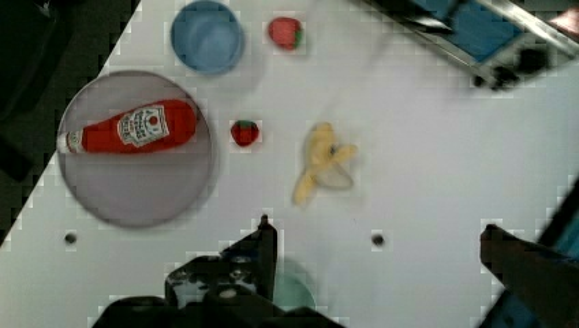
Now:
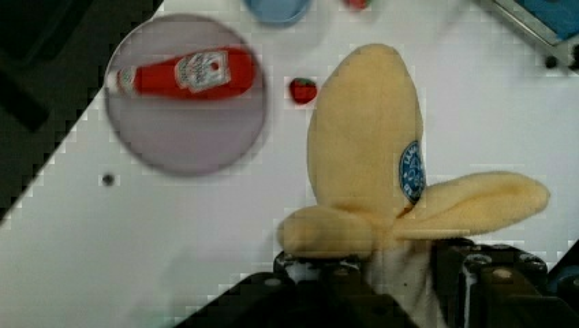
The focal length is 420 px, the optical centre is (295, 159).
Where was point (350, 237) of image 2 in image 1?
moved
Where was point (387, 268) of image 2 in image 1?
out of view
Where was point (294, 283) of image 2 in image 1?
on the gripper
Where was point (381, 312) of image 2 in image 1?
on the gripper
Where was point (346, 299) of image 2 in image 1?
on the gripper
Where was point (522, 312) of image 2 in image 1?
on the gripper
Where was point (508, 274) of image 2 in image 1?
on the gripper
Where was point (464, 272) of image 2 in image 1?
on the gripper
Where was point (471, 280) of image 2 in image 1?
on the gripper
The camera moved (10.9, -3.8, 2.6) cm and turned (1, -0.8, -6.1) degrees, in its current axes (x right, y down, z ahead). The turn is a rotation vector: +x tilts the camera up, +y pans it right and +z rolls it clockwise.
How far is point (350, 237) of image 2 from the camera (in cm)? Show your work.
Same point in image 1: it moved, so can't triangulate
Depth by eye ~ 13.3 cm
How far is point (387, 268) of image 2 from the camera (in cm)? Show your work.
Same point in image 1: out of view, so can't triangulate
Depth by eye ~ 14.2 cm
